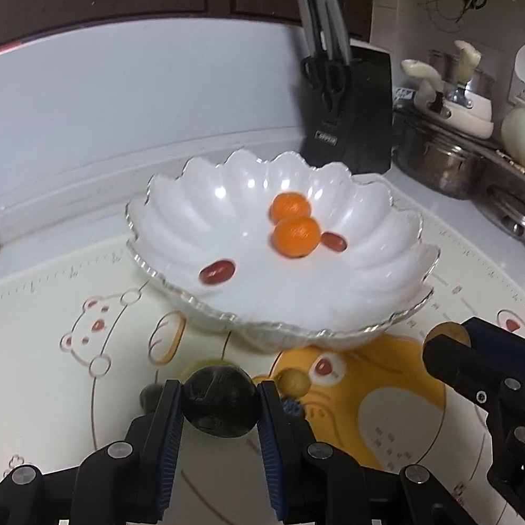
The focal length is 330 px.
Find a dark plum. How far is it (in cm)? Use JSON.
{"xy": [220, 408], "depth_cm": 10.6}
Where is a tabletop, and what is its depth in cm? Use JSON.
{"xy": [22, 371], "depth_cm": 23.9}
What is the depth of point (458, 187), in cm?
46.9
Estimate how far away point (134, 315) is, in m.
0.28
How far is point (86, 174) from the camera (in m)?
0.39
